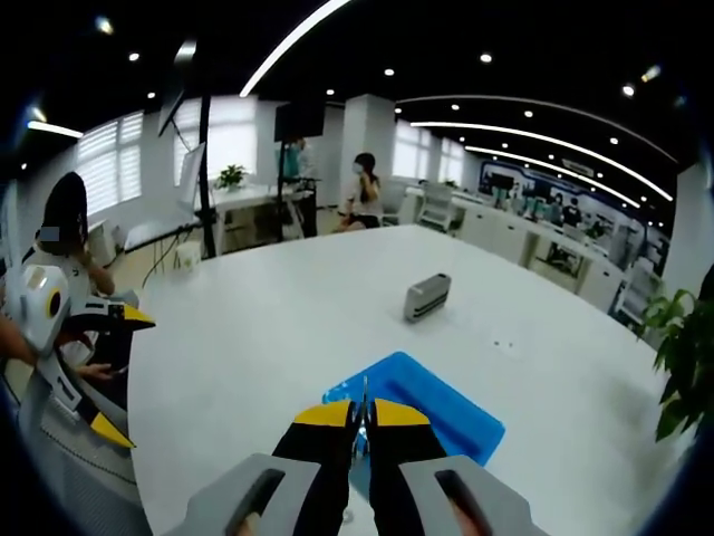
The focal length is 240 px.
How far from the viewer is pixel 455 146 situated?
537.3 cm

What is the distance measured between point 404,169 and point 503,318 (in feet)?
18.729

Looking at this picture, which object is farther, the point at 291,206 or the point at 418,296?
the point at 291,206

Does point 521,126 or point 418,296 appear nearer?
point 418,296

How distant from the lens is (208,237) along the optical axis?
0.757 m

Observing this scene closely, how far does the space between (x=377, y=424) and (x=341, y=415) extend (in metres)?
0.016

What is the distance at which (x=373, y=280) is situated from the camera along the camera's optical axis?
0.567m

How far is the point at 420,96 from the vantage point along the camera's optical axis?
124.19 inches

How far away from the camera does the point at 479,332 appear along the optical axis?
414 millimetres

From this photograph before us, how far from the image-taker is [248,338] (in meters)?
0.351

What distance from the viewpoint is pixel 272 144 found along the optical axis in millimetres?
3809

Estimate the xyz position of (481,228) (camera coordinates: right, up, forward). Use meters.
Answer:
(1.371, 0.642, 2.362)

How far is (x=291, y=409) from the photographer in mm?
252

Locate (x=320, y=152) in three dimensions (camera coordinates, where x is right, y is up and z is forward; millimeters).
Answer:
(-826, 2814, 4397)

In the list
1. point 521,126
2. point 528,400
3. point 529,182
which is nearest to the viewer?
point 528,400

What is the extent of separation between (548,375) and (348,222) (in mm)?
2210

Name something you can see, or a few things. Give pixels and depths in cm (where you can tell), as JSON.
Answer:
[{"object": "tweezers", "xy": [364, 412]}, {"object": "container", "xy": [436, 409], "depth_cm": 24.8}]

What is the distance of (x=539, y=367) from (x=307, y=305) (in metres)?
0.463
